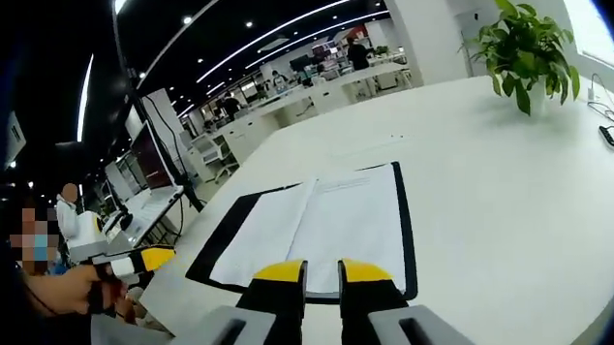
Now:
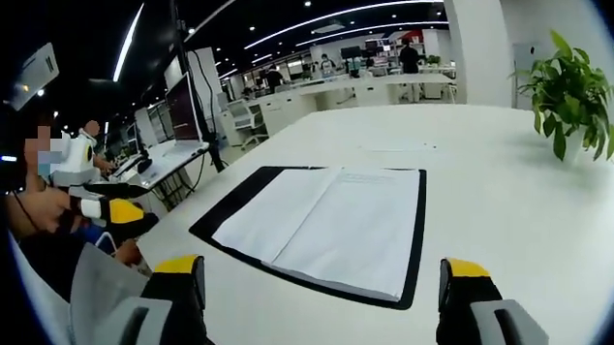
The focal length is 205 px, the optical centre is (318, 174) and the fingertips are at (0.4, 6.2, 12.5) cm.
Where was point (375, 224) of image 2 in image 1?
[362, 226]
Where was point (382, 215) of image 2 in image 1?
[366, 216]
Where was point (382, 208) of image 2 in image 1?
[364, 210]
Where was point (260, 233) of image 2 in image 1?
[254, 262]
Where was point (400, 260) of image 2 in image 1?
[395, 254]
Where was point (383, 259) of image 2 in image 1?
[379, 257]
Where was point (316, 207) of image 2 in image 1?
[301, 224]
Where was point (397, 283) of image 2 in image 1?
[398, 276]
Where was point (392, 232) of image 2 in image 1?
[380, 230]
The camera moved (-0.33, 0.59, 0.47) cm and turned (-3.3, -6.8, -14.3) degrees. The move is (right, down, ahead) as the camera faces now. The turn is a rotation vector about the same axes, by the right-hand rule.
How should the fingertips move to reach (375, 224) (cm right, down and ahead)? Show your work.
Same point in image 1: (362, 226)
Lens distortion: small
Without the rotation = (362, 226) rotated by (3.3, 6.8, 14.3) degrees = (374, 227)
Shift in y = 227 - 224 = 3 px, too small to triangulate
Depth by eye ≈ 30.4 cm
Right of the camera ≈ 8.9 cm
Down from the camera ≈ 7.8 cm
From the fingertips = (right, down, depth) - fingertips = (8.9, 7.8, 30.4) - (0.4, 6.2, 12.5) = (8.5, 1.6, 17.9) cm
Between the fingers? no
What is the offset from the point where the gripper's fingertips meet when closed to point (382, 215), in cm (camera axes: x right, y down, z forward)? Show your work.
Same point in image 1: (366, 216)
Lens distortion: small
Without the rotation = (366, 216) rotated by (3.3, 6.8, 14.3) degrees = (381, 219)
Shift in y = 219 - 215 = 4 px, too small to triangulate
Depth by eye ≈ 31.7 cm
Right of the camera ≈ 10.4 cm
Down from the camera ≈ 6.7 cm
From the fingertips = (right, down, depth) - fingertips = (10.4, 6.7, 31.7) - (0.4, 6.2, 12.5) = (10.0, 0.5, 19.2) cm
Between the fingers? no
